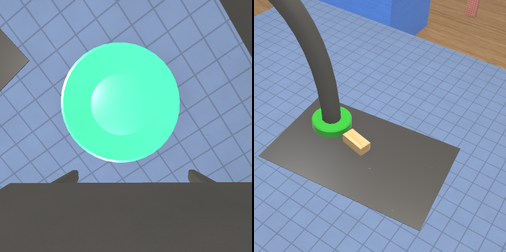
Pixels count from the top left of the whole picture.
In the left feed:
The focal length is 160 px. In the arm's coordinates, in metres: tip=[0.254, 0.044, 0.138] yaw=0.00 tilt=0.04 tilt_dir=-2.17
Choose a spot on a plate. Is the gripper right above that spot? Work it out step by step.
Plate: at (120, 102)
Spot straight below the gripper: (134, 154)
Offset right in the picture ≈ -0.019 m
Offset up in the picture ≈ 0.070 m
Picture right, in the arm's axes = (cos(yaw), sin(yaw)) = (cos(0.00), sin(0.00)) = (1.000, 0.000)
Picture up, in the arm's axes = (-sin(yaw), cos(yaw)) = (0.000, 1.000)
Move = offset right * picture right + offset up * picture up = -0.019 * (1.000, 0.000) + 0.070 * (0.000, 1.000) = (-0.019, 0.070) m
Target = tip + move = (0.254, 0.044) + (-0.019, 0.070) = (0.235, 0.114) m
Length of the move = sqrt((-0.019)^2 + 0.070^2) = 0.073 m
Lined up (within 0.02 m)? 0.073 >= 0.02, so no
